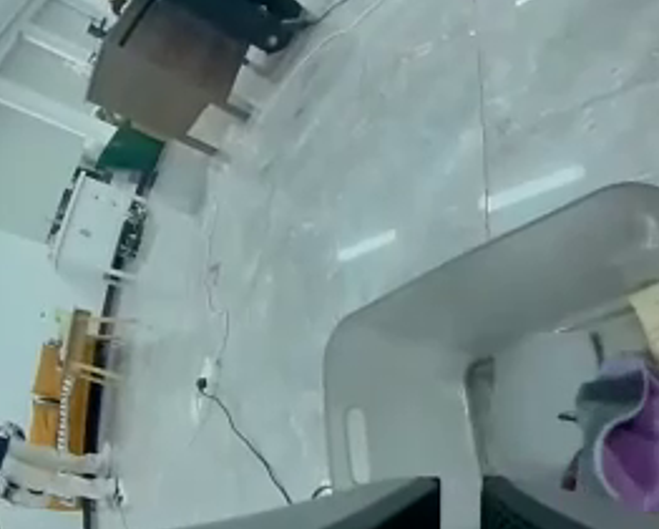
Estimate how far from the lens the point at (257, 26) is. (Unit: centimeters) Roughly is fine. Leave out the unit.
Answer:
177
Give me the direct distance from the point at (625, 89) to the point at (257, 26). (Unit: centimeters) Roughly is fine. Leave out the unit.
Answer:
180
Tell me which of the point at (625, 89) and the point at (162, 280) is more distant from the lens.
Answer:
point at (162, 280)
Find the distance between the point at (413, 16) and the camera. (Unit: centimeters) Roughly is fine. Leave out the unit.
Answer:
99
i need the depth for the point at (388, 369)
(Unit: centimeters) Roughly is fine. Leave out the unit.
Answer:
45
